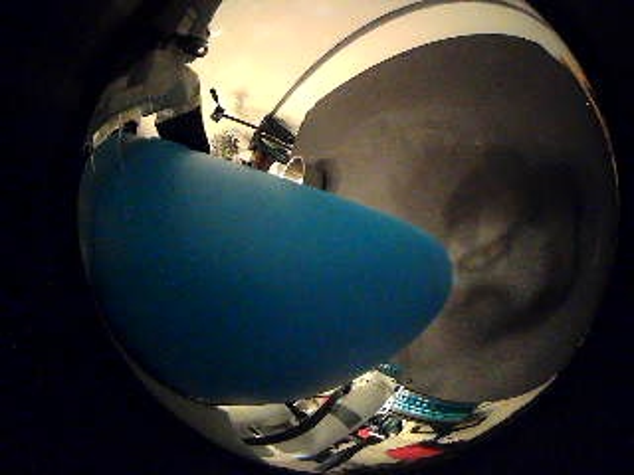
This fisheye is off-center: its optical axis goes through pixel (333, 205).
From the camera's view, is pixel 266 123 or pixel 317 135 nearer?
pixel 317 135

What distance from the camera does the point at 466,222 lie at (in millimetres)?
180

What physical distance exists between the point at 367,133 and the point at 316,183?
0.201m

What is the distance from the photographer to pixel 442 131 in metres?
0.234

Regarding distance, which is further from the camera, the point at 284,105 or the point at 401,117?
the point at 284,105

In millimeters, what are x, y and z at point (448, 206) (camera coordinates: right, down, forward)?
(165, 8, 205)

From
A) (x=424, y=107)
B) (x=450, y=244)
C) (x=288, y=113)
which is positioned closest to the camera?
(x=450, y=244)

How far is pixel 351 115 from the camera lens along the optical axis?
0.452 m

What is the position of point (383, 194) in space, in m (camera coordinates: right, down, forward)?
(0.079, -0.014, 0.297)

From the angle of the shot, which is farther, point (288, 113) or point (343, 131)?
point (288, 113)

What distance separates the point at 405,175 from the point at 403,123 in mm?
134

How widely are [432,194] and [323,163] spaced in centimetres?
35.9

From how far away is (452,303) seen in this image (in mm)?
158

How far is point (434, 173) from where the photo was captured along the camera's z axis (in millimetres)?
233

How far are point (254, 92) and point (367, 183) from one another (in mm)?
911

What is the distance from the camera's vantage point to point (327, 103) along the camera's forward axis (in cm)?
61.8

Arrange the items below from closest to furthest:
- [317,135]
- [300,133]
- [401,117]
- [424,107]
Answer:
1. [424,107]
2. [401,117]
3. [317,135]
4. [300,133]

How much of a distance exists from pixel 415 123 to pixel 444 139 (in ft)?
0.271

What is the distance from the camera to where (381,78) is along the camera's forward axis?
40.1 cm

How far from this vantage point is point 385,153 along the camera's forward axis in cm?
31.9

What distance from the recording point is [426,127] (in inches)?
10.21

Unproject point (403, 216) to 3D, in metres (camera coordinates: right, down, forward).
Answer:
(0.105, 0.027, 0.255)

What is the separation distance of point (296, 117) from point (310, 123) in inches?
12.64
